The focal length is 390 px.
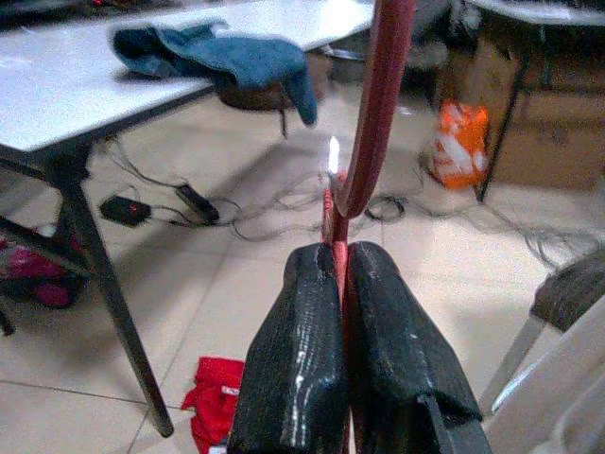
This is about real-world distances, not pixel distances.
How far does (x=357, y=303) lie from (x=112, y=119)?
1.666ft

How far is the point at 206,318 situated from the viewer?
1.036 m

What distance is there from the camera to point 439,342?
0.214 ft

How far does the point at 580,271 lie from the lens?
2.100ft

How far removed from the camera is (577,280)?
24.66 inches

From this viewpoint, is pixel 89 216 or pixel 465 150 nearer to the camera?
pixel 89 216

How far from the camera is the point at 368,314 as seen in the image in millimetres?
69

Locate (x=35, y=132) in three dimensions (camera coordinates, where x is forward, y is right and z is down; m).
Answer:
(0.458, -0.325, -0.113)

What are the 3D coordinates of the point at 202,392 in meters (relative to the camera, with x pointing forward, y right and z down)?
(0.829, -0.224, 0.355)

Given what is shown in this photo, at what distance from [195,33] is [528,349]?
0.837 metres

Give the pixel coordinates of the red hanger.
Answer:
(373, 122)

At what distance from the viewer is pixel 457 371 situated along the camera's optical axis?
0.062m

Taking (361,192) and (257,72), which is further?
(257,72)

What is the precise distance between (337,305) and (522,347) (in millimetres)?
763

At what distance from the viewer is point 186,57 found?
0.557 m

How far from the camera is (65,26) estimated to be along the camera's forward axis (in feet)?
3.070

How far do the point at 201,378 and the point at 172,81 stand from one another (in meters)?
0.628

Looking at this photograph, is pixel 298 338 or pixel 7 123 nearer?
pixel 298 338
